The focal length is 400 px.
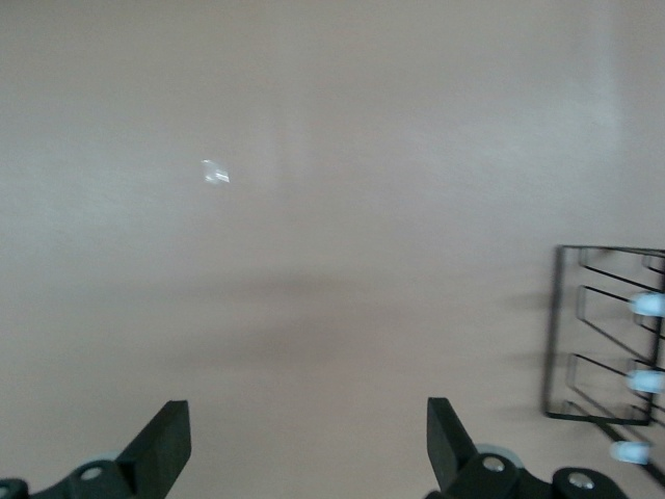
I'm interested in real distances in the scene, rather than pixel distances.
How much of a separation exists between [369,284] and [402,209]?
107mm

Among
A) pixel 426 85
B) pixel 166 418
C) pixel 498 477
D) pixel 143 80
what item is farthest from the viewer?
pixel 143 80

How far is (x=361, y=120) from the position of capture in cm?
51.1

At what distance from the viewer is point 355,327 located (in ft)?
1.770

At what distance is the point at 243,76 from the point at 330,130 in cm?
13.4

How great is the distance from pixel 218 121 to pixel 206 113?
0.020 metres

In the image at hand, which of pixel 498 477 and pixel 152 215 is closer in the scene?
pixel 498 477

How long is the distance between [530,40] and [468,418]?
485 millimetres

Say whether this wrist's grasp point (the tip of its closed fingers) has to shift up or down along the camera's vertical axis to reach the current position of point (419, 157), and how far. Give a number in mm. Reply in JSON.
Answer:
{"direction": "up", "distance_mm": 184}

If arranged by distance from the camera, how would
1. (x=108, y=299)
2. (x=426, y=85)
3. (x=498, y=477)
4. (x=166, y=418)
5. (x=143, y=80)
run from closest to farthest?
1. (x=498, y=477)
2. (x=166, y=418)
3. (x=426, y=85)
4. (x=143, y=80)
5. (x=108, y=299)

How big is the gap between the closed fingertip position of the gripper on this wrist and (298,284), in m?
0.380

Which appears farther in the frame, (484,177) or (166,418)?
(484,177)

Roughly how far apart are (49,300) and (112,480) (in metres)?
0.602

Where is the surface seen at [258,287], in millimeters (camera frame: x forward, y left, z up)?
(548, 105, -45)

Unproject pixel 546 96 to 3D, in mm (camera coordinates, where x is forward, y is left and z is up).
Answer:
(486, -256, 192)

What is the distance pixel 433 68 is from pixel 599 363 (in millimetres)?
428

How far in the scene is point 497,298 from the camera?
1.695 feet

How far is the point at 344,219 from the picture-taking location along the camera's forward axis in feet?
1.727

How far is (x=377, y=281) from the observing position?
0.530m

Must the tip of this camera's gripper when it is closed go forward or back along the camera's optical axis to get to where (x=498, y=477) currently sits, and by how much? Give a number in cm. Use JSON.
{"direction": "back", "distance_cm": 6.6}

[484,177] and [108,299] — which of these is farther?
[108,299]

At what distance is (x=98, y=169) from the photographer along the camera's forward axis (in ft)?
1.816

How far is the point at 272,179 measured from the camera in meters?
0.530

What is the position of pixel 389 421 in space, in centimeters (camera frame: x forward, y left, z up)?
(54.8, -7.3, -22.9)

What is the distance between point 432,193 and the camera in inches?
20.15

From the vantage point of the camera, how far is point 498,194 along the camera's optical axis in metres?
0.504

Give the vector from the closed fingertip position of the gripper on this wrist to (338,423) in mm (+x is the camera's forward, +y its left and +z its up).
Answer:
(392, -14, -172)
